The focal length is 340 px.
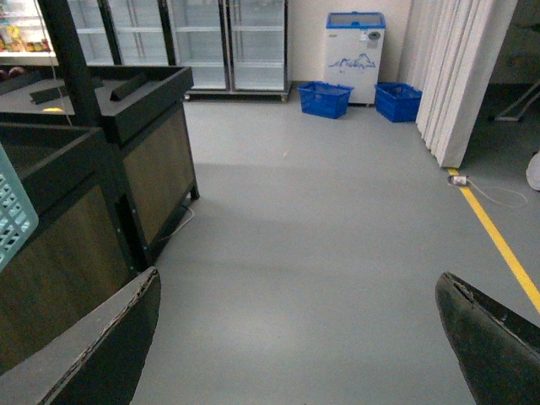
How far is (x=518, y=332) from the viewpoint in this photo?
0.238ft

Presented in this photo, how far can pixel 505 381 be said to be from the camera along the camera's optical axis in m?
0.075

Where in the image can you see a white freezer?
[354, 51]

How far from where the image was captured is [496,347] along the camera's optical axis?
0.251 feet

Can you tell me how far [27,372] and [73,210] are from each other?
95.1 cm

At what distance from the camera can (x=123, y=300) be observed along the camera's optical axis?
82 mm

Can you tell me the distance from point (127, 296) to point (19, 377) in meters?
0.026

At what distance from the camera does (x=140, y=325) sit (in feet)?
0.280

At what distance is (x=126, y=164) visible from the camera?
1123mm

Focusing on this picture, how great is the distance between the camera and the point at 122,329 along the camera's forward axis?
0.077m

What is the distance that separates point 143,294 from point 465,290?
84 millimetres

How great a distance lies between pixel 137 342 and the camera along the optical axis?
0.084 metres

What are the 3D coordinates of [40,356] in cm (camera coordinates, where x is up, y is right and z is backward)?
(-3.0, -4.6, -6.6)

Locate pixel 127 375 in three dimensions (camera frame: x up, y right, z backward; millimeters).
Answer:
(-41, -35, -81)
